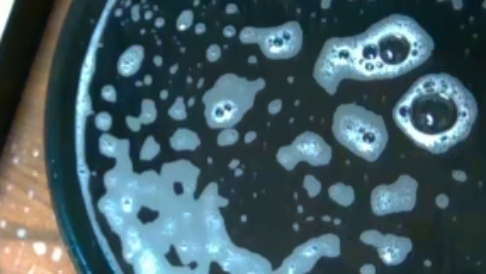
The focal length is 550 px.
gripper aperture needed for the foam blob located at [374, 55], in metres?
Looks like 0.028 metres.

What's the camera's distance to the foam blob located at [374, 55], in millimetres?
It's 309 millimetres away.

